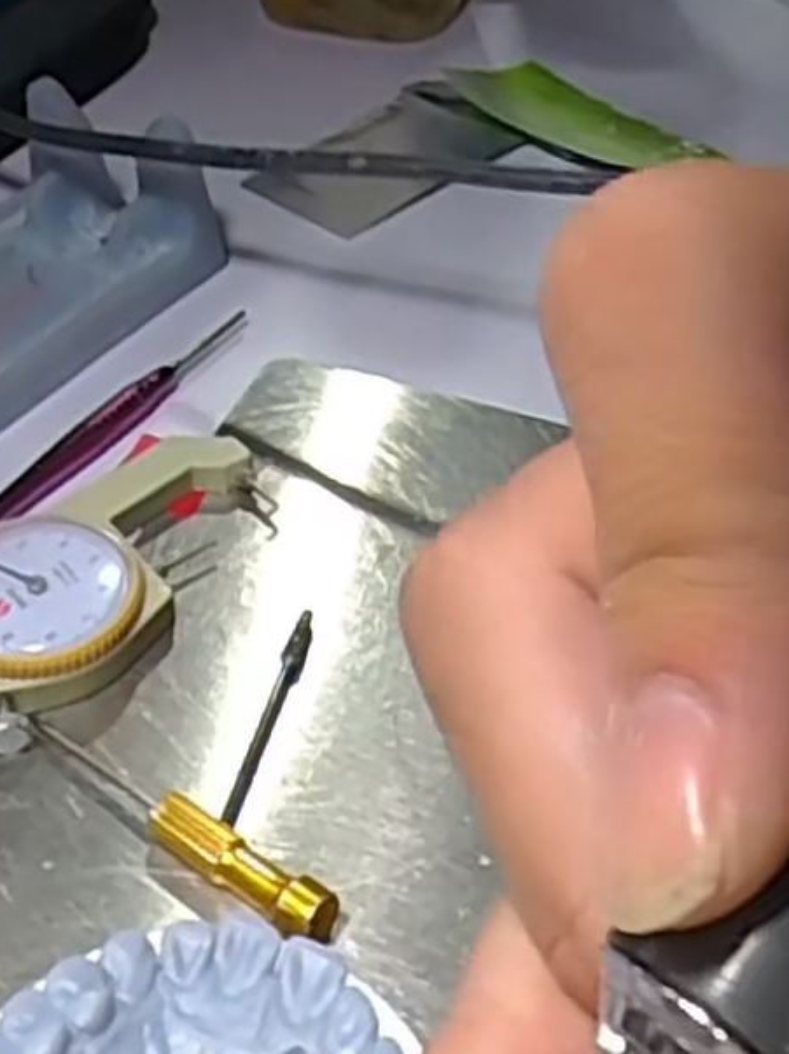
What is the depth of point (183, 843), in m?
0.193
